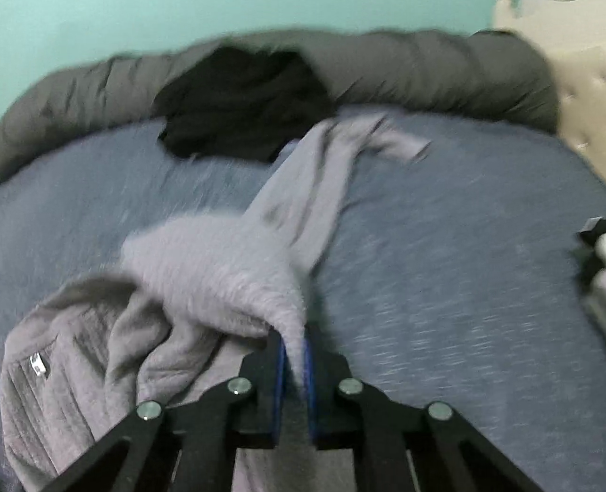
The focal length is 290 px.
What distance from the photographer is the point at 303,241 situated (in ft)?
1.02

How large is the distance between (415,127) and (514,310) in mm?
418

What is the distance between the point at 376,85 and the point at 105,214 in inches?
23.19

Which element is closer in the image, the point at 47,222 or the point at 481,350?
the point at 481,350

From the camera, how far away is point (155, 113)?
574mm

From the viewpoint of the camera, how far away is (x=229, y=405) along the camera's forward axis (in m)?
0.06

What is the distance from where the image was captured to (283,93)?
0.50 metres

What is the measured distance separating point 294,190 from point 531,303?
32.2 centimetres

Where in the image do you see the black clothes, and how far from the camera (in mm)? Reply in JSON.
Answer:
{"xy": [242, 107], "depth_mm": 470}

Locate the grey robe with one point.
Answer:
(218,263)

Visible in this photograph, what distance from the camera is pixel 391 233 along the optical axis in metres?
0.33

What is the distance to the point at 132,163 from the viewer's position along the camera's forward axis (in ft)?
1.52

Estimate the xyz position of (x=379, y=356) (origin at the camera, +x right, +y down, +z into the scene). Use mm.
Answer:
(67, 95, 228)

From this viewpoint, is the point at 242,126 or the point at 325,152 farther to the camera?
the point at 242,126

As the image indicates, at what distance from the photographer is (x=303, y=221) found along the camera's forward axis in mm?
327

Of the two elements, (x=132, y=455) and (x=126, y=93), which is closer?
(x=132, y=455)

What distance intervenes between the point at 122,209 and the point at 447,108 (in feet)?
2.27

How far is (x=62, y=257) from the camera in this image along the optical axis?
1.008ft

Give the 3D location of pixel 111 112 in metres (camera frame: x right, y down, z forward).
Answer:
(-0.480, -0.344, 0.553)
